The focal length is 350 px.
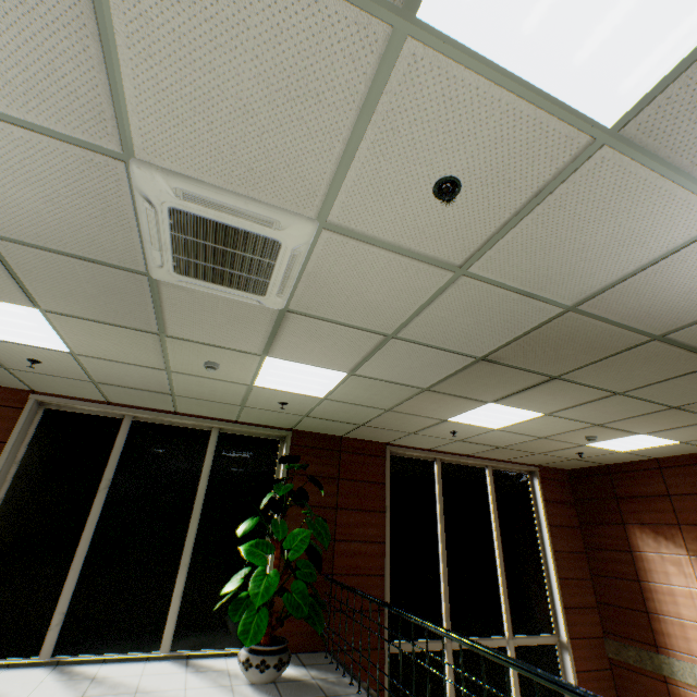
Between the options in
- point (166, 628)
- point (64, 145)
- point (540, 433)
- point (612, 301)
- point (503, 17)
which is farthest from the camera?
point (540, 433)

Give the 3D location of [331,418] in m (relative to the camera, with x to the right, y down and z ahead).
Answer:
(-0.28, 1.16, 5.76)

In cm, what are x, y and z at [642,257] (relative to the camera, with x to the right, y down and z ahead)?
(181, -56, 215)

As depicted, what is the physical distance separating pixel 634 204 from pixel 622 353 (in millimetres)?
1944

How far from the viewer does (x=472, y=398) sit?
14.8ft

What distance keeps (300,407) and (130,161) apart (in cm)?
403

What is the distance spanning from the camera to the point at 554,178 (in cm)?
171

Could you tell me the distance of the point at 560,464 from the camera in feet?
26.7

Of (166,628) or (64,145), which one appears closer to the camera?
(64,145)

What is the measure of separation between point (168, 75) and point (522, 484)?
936cm

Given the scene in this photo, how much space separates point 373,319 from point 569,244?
1.46 meters

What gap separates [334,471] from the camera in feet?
21.4

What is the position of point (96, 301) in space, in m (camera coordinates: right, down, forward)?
(-2.13, -0.40, 2.95)

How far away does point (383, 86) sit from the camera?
141cm

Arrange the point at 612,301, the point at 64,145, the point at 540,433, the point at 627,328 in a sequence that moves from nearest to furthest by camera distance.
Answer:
the point at 64,145
the point at 612,301
the point at 627,328
the point at 540,433

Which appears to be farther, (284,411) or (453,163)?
(284,411)

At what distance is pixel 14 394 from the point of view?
17.1ft

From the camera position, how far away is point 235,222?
2.01 meters

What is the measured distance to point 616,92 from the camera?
1368 mm

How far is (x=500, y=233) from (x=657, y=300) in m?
1.44

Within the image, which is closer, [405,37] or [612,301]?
[405,37]

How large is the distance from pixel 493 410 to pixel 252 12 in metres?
4.83

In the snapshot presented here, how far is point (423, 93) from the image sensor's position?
1.41m
